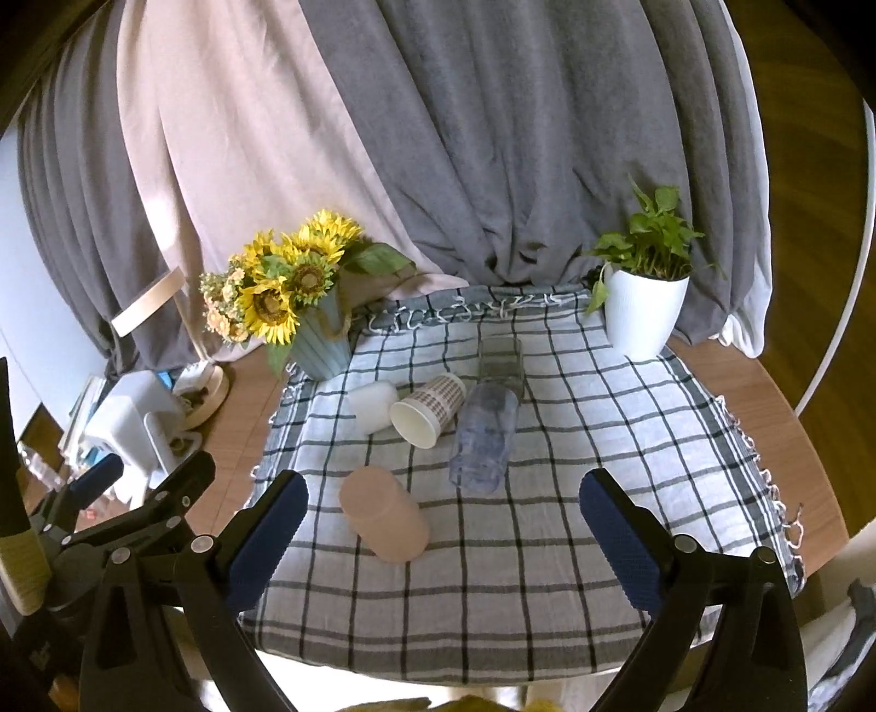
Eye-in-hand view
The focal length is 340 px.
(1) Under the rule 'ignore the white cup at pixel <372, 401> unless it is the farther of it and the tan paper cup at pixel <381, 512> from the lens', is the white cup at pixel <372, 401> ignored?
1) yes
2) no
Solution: 2
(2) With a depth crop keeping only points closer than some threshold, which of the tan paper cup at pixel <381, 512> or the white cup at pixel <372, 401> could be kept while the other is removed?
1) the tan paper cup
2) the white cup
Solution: 1
